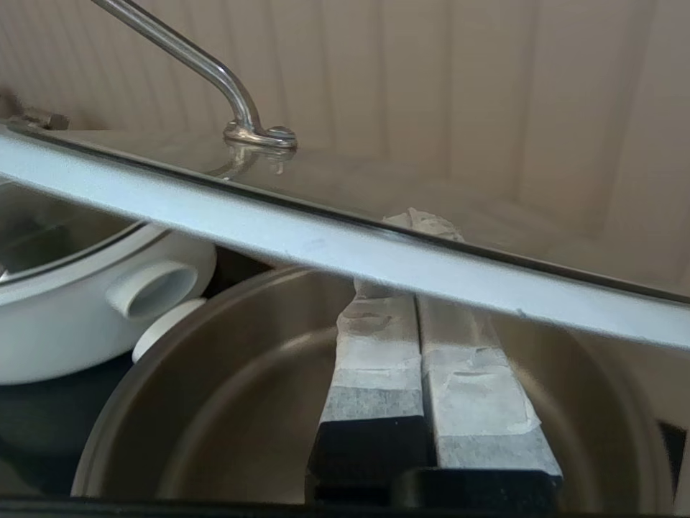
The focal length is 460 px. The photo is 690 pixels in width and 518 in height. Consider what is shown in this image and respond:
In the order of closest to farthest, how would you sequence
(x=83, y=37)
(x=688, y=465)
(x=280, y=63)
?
(x=688, y=465)
(x=280, y=63)
(x=83, y=37)

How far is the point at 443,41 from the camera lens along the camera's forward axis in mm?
401

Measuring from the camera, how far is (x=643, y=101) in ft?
1.083

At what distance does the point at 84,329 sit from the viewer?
0.458 meters

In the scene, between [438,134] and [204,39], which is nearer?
[438,134]

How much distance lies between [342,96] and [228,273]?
25.4 cm

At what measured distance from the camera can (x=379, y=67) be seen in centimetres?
45.7

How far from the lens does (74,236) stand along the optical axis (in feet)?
2.103

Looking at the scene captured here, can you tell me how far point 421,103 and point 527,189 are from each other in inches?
5.38

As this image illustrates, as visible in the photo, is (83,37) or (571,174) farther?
(83,37)

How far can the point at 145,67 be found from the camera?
70.3 centimetres

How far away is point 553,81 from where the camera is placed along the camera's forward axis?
36.6 centimetres

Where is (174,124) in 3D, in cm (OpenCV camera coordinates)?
(-27.0, -21.3, 74.2)

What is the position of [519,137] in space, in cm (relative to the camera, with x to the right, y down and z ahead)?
(16.2, -11.3, 41.5)

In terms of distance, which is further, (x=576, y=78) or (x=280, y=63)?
(x=280, y=63)

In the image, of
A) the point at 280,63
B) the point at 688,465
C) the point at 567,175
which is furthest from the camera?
the point at 280,63

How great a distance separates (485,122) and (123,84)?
0.618 m

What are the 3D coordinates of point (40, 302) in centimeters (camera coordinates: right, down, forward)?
(-27.6, 4.0, 42.8)

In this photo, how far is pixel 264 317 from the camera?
35.5cm

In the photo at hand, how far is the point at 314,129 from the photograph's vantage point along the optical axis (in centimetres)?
57.3

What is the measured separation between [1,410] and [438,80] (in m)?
0.525

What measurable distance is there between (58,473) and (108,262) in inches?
7.25

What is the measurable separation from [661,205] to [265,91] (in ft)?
1.495
